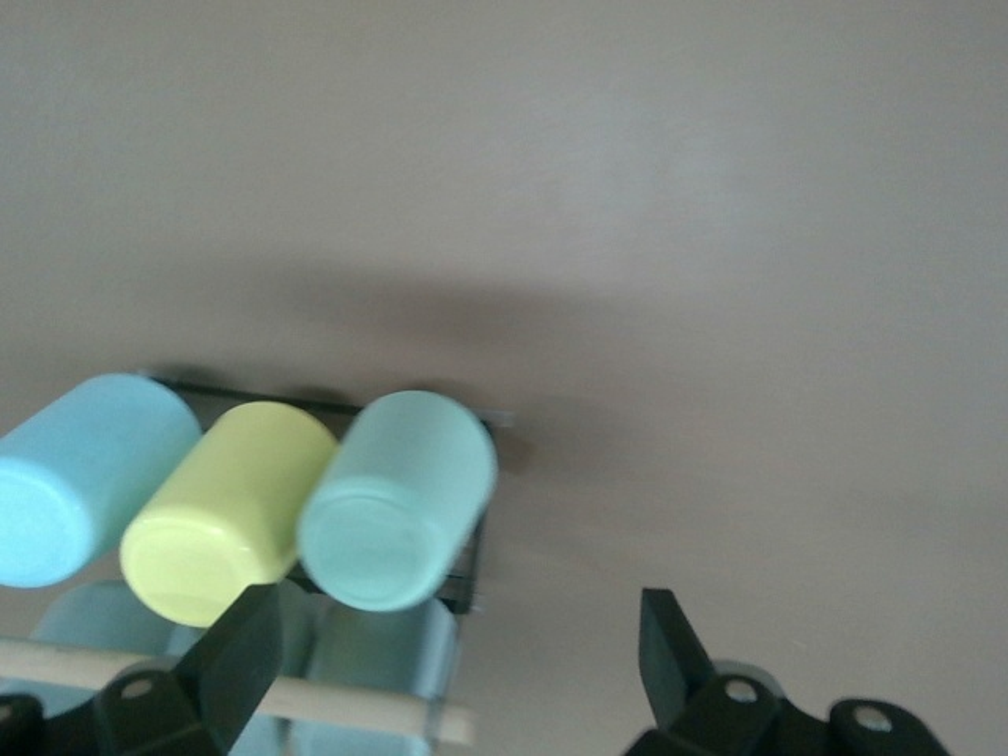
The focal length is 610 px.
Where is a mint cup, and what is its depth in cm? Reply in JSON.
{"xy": [402, 504], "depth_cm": 22.5}
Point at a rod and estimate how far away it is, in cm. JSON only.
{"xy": [348, 714], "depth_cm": 22.5}
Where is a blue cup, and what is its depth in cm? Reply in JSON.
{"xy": [87, 481], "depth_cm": 23.7}
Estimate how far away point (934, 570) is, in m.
0.393
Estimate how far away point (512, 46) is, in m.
0.329
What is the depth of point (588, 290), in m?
0.359
